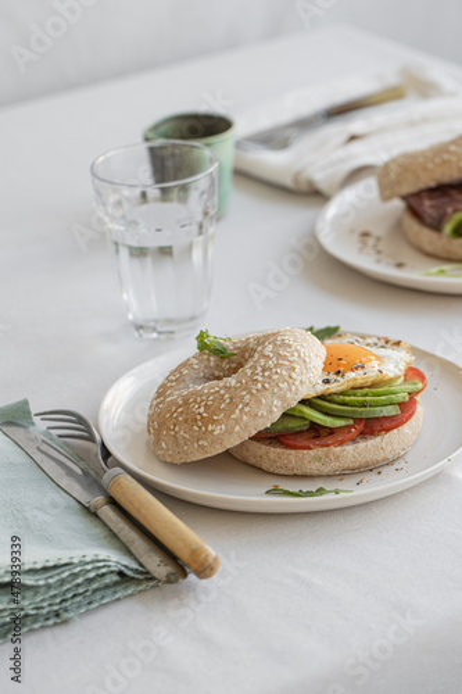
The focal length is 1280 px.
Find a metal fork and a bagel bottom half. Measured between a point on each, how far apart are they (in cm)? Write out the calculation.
Metal fork: at (138, 497), depth ~ 58.4 cm
Bagel bottom half: at (330, 454), depth ~ 61.2 cm
Gap across the image ~ 9.2 cm
Depth gap = 61.2 - 58.4 = 2.8 cm
Total distance = sqrt(gap across the image**2 + depth gap**2) = sqrt(9.2**2 + 2.8**2) = 9.6 cm
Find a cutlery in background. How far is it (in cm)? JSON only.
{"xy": [314, 121], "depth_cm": 108.0}
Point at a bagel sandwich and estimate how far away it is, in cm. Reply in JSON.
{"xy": [292, 403], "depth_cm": 61.1}
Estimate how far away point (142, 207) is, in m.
0.794
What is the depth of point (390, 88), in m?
1.132
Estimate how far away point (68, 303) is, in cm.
84.8
